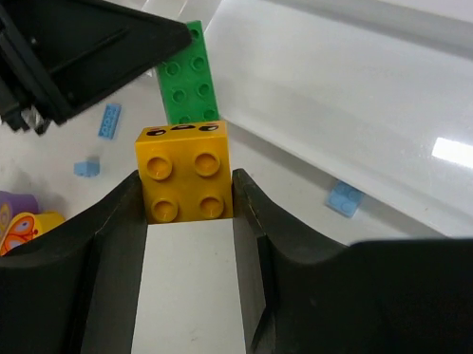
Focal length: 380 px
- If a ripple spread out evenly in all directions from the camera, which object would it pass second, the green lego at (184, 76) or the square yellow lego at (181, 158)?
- the green lego
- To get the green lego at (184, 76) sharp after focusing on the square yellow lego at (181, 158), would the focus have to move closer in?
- no
